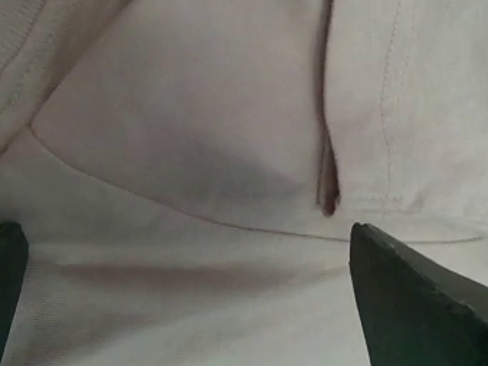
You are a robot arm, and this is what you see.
The along-axis distance from the fingertips to the pink cloth at x=226, y=19 works out to 43mm.
Taken left-right from the claw, the pink cloth at x=226, y=19 is located 11mm to the right.
